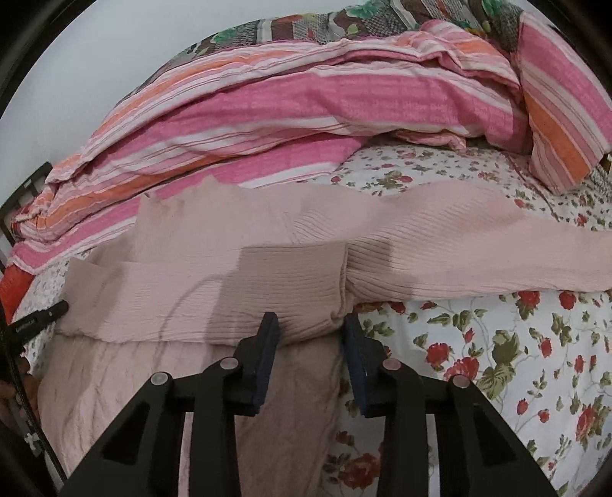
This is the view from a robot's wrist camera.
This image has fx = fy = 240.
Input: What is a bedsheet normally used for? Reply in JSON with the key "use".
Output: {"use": "covering a mattress"}
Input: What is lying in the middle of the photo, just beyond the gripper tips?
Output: a light pink ribbed garment
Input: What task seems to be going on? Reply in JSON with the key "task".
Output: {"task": "folding a garment on a bed"}
Input: the depth at the spot at pixel x=306, y=452? Tell me briefly.
Output: Around 77 millimetres.
